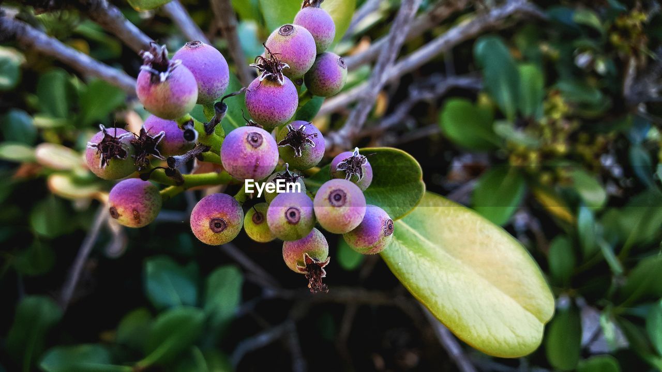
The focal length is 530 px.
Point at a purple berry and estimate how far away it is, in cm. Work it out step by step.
Location: (165, 84)
Opposite edges: (148, 51), (182, 115)
Span in the image = √((182 − 148)² + (115 − 51)²) = 72 px
Actual span ≈ 1.3 cm
Depth = focal length × actual span ÷ span in the image = 530 × 1.3 ÷ 72 = 9.6 cm
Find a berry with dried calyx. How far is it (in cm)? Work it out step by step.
Location: (271, 94)
Opposite edges: (267, 48), (273, 128)
Span in the image = √((273 − 267)² + (128 − 48)²) = 80 px
Actual span ≈ 1.6 cm
Depth = focal length × actual span ÷ span in the image = 530 × 1.6 ÷ 80 = 10.6 cm
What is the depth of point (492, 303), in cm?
12.9
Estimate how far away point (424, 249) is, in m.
0.135
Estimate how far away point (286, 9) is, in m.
0.145
